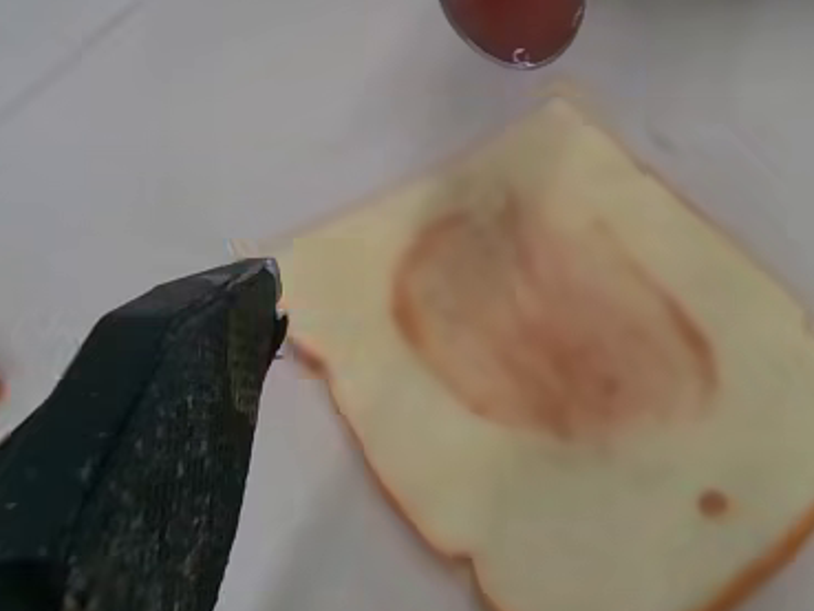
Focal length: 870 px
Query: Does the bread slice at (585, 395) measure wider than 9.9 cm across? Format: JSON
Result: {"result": true}
